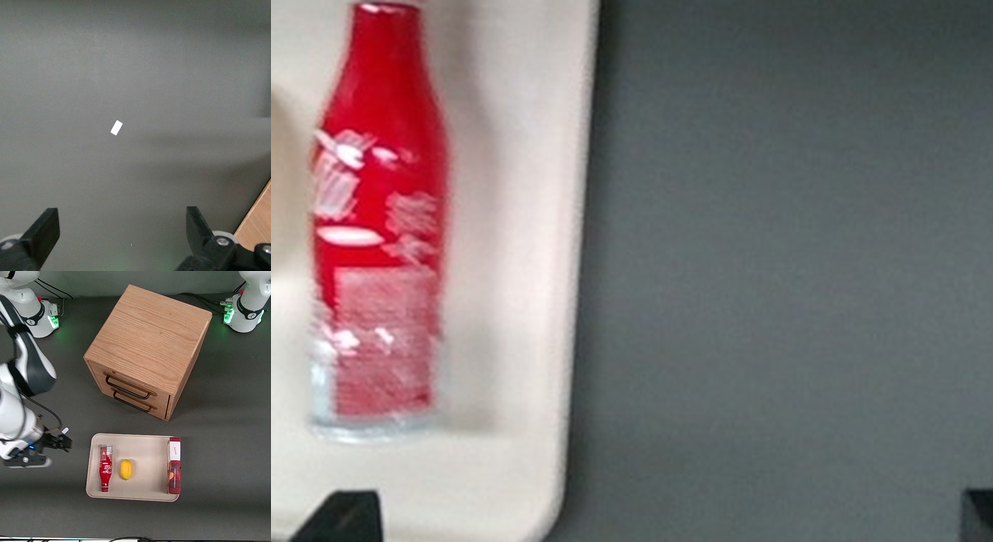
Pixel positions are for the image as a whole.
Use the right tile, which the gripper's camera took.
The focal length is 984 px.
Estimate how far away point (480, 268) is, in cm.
40.9
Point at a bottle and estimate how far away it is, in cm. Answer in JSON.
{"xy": [378, 197], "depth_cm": 36.9}
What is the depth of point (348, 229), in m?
0.368
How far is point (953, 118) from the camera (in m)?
0.399
